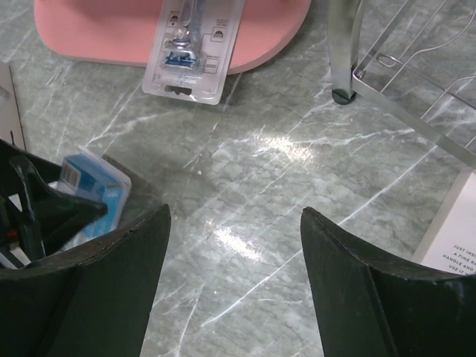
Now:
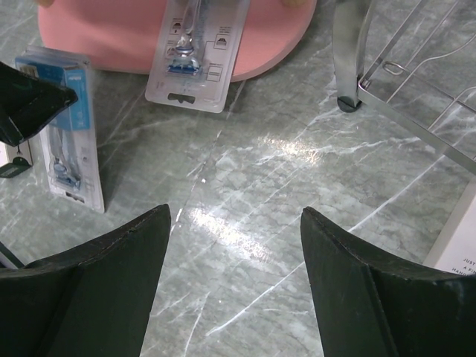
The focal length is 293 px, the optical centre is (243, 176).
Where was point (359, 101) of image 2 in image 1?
[354, 93]
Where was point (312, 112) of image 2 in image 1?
[308, 105]
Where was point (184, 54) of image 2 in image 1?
[181, 46]
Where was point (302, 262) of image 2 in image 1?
[297, 252]
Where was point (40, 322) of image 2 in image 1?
on the gripper
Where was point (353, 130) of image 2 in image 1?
[347, 122]
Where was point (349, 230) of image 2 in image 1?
[344, 220]
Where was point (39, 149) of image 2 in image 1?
[32, 142]
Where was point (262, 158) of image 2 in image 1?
[258, 149]
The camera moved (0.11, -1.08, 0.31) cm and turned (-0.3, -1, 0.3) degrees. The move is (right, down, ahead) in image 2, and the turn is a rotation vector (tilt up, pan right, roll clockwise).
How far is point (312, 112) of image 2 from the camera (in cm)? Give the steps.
In image 1: (308, 105)
Lens distortion: small
Corrected for the turn = (308, 105) rotated by (0.3, 1, -0.3) degrees = (313, 103)
Shift in y = 103 - 112 = -9 px, too small to triangulate
Depth by eye: about 30.3 cm
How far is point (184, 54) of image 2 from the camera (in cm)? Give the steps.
In image 1: (181, 46)
Lens distortion: small
Corrected for the turn = (181, 46) rotated by (0.3, 1, -0.3) degrees = (186, 45)
Shift in y = 45 - 54 = -9 px, too small to triangulate
Depth by eye: about 31.2 cm
